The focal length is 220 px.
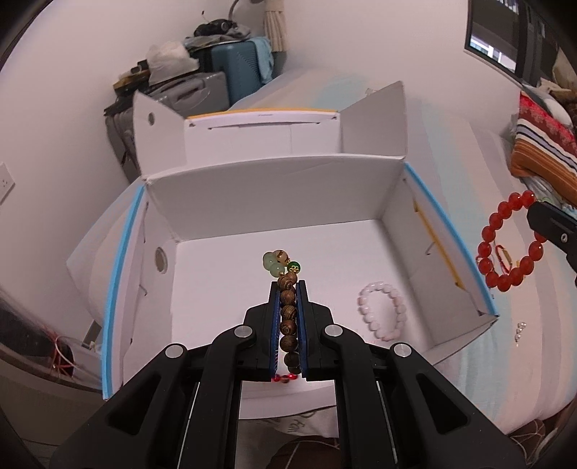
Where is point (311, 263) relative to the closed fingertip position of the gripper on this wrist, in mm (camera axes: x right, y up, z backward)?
(33, -1, -164)

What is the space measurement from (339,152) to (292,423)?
50.4 centimetres

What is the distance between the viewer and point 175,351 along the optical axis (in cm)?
6.1

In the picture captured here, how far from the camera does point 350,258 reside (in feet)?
0.99

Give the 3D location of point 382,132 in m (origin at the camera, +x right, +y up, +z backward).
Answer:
(0.152, 0.166, -0.301)

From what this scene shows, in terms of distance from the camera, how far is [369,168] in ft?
0.86

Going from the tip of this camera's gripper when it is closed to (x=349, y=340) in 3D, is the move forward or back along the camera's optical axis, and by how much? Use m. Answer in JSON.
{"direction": "back", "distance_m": 0.062}

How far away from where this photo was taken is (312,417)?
0.19 metres

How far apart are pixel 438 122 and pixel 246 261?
3.231 ft

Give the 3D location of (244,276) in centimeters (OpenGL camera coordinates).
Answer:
(-5.5, -5.1, -28.1)

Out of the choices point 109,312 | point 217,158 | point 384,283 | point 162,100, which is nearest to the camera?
point 109,312

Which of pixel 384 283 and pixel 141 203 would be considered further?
pixel 384 283

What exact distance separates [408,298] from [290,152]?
0.36 metres

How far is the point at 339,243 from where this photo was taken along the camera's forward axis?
0.32 metres

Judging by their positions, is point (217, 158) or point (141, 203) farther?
point (217, 158)

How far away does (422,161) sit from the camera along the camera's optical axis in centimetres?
50.2

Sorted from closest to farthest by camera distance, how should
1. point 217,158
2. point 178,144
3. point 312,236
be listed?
point 312,236 → point 178,144 → point 217,158

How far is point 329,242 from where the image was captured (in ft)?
1.04

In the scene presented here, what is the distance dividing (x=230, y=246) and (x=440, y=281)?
282mm

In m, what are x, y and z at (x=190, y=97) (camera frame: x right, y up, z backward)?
(-0.323, 0.469, -0.590)

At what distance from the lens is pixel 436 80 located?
73.4 cm

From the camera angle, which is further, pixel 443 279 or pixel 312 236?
pixel 312 236

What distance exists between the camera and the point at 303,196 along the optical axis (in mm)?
285

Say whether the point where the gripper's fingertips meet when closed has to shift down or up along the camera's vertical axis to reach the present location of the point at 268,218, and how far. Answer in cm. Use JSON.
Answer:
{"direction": "up", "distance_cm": 6.0}

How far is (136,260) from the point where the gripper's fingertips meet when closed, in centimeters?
15.7

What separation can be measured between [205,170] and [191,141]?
0.808ft

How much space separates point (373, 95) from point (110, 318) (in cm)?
45.6
